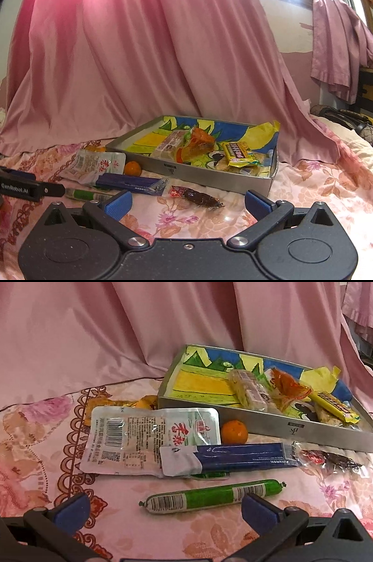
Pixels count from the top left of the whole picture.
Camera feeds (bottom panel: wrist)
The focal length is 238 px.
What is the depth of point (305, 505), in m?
0.210
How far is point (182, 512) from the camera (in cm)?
20.4
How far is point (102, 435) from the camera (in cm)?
27.3
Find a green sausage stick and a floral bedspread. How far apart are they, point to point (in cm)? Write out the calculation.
Green sausage stick: at (213, 496), depth ≈ 20.6 cm
Floral bedspread: at (4, 471), depth ≈ 21.3 cm
Difference in the image plane ≈ 21.8 cm
Depth difference = 21.3 - 20.6 = 0.7 cm
Total distance = √(difference in the image plane² + depth difference²) = √(21.8² + 0.7²) = 21.8 cm
